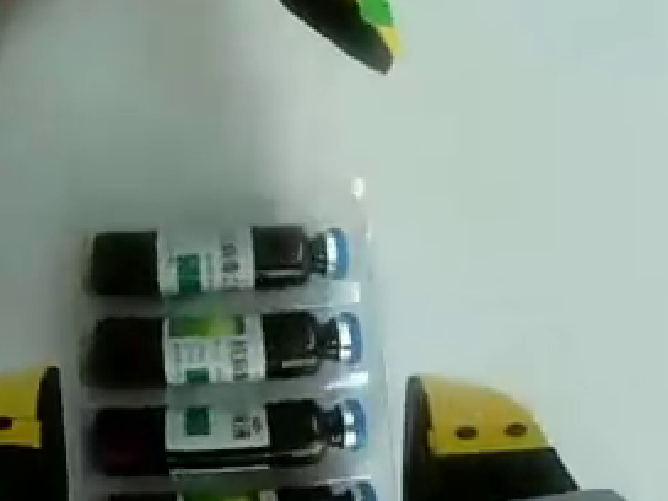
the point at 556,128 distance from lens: 19.1cm
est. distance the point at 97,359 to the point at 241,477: 4.7cm
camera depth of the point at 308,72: 17.5cm
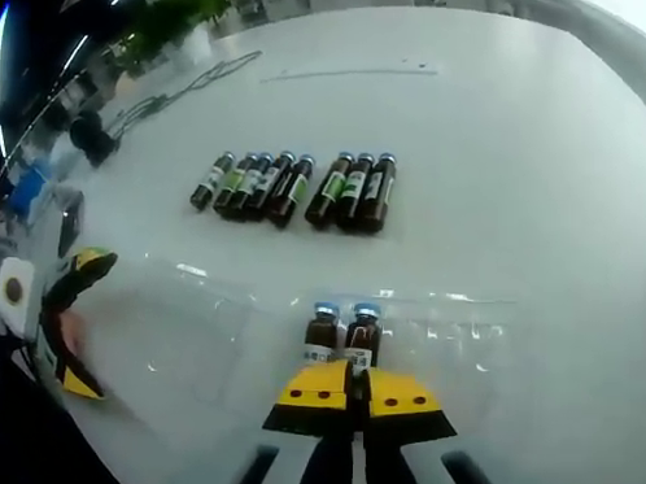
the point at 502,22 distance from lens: 43.9cm
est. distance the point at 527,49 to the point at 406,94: 35.2cm
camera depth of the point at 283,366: 15.4cm
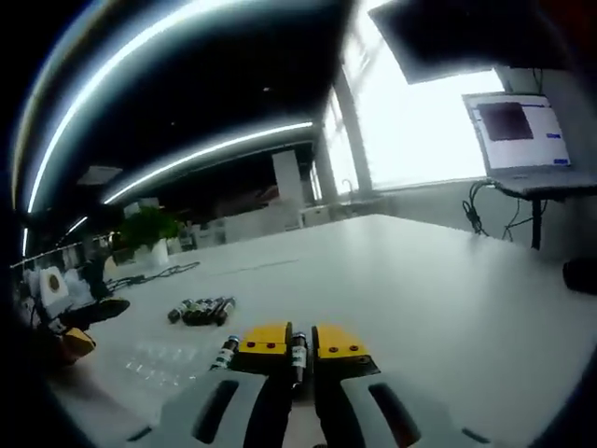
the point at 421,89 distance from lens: 78.1cm
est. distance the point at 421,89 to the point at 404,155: 52.0cm
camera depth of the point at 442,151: 81.5cm
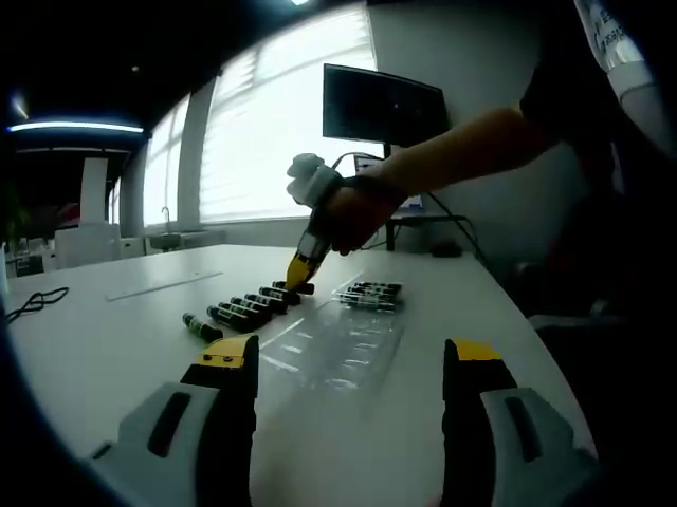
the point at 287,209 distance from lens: 134.5cm
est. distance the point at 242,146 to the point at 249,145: 7.5cm
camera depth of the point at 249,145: 143.7cm
